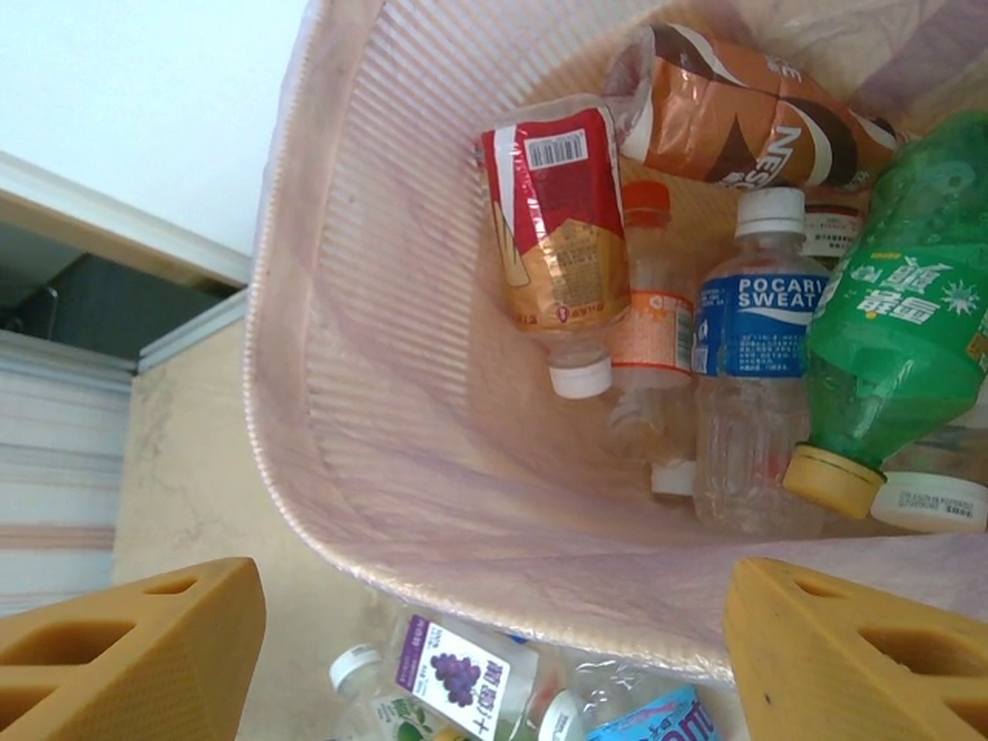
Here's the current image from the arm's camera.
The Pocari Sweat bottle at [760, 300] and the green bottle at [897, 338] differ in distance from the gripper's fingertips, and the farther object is the Pocari Sweat bottle.
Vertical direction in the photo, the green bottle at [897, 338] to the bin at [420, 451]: down.
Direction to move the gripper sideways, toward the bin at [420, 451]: left.
